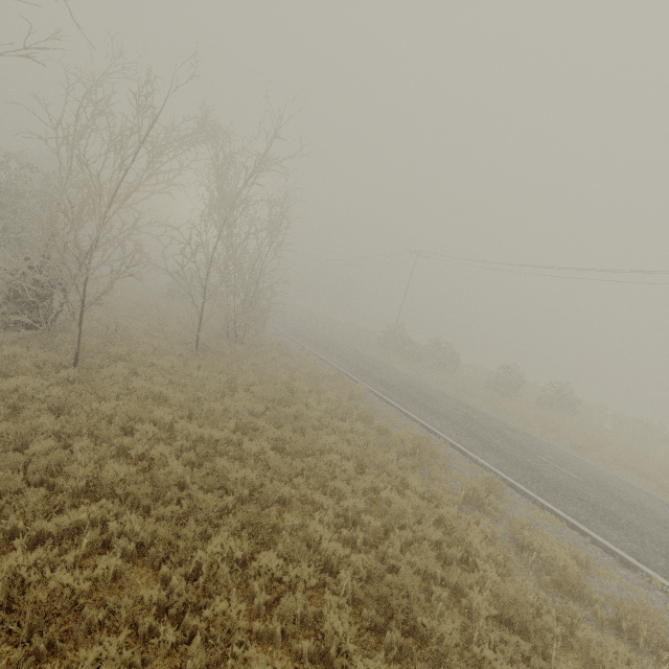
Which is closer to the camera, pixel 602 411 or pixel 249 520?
pixel 249 520

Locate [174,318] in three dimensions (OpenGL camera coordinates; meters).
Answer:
(-12.19, 1.23, -25.41)

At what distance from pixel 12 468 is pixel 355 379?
51.8 ft

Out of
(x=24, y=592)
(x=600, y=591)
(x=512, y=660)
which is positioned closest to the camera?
(x=24, y=592)

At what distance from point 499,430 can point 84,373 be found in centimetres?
1759

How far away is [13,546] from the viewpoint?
199 inches

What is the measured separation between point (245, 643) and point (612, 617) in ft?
21.6

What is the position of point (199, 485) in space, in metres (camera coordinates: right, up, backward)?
(-2.91, -3.24, -7.18)

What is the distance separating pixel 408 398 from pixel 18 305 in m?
17.9

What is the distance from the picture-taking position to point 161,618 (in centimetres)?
458

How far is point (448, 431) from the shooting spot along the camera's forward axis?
14.7m

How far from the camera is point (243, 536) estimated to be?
577 cm

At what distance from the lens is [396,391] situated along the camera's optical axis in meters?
19.5

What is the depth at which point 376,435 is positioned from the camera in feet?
38.8

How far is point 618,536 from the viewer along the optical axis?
916 cm

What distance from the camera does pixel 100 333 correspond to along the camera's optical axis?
1644 centimetres

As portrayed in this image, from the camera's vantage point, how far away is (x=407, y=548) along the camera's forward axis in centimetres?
711

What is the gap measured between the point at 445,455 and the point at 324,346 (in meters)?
18.2

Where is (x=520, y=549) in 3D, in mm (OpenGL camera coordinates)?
(4292, -4969, -7738)

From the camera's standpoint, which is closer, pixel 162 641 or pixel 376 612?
pixel 162 641

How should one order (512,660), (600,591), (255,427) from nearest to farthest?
(512,660)
(600,591)
(255,427)

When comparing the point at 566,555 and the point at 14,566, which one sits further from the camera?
the point at 566,555
